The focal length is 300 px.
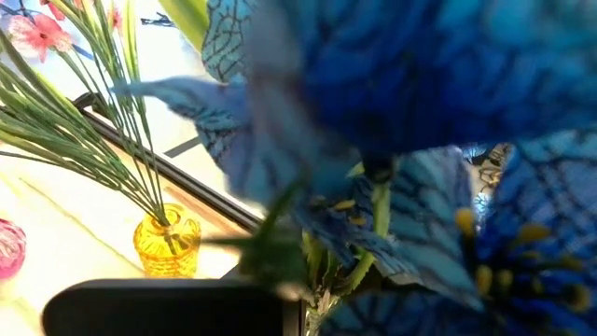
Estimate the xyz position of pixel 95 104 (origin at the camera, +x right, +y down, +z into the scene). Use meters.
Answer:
(-0.405, -0.123, 0.606)

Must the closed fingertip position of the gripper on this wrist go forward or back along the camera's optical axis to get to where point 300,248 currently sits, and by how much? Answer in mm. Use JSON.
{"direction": "back", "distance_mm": 37}

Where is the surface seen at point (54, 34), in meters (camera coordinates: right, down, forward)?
(-0.191, -0.103, 0.237)

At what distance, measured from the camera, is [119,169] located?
232 millimetres

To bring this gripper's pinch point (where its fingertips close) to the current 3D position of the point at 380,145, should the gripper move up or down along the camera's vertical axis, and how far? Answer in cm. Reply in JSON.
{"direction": "up", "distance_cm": 2.3}

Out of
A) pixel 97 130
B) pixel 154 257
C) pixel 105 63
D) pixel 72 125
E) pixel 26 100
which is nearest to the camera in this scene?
pixel 26 100

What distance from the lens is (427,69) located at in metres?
0.063

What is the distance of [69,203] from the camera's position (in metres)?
0.440

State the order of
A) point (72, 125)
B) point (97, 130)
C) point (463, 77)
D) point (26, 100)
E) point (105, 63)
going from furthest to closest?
1. point (97, 130)
2. point (105, 63)
3. point (72, 125)
4. point (26, 100)
5. point (463, 77)

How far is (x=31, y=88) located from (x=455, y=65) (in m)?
0.208

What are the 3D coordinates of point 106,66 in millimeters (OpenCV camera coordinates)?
(-166, -86, 263)

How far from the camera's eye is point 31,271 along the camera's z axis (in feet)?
1.173

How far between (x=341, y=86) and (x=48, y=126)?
0.192m

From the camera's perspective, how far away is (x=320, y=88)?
0.227 feet

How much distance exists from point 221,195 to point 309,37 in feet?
1.473

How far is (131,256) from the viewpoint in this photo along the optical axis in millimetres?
395

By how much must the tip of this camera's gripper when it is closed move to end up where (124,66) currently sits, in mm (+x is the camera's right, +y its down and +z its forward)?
(-170, -109, 169)

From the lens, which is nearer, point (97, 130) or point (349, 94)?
point (349, 94)

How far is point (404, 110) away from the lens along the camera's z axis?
0.068 m

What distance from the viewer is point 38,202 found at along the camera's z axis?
0.433 meters

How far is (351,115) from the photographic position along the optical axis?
2.80 inches

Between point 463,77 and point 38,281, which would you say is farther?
point 38,281

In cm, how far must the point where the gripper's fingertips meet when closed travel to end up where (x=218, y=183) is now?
43.9

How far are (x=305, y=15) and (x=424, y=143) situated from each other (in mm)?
39

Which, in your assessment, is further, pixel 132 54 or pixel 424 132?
pixel 132 54
